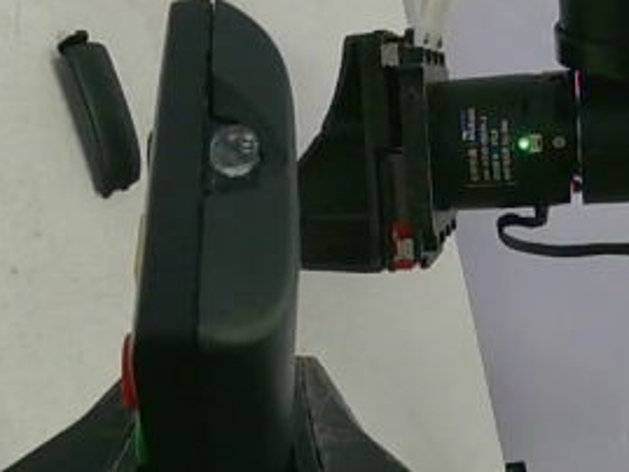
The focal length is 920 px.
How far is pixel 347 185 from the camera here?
39.7 cm

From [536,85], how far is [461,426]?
405 millimetres

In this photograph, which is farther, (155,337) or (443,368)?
(443,368)

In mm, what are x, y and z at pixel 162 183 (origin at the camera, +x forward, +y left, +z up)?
(85, 14, 5)

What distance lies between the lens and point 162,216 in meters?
0.082

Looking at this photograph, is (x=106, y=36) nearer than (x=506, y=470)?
Yes

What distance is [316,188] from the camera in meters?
0.402

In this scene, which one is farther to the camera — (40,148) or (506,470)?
(506,470)

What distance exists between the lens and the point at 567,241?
0.831 meters

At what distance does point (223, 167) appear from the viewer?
8.6cm

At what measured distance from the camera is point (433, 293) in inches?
29.11

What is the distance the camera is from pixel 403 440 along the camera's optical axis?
599mm

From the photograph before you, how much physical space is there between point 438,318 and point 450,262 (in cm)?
8.5

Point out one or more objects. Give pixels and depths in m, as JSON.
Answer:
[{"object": "remote", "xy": [213, 325], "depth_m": 0.073}]

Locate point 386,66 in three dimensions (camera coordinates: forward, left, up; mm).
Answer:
(375, -29, 68)

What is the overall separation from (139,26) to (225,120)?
0.336 m

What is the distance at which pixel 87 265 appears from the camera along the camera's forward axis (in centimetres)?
33.6

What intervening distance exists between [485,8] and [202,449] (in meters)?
0.838
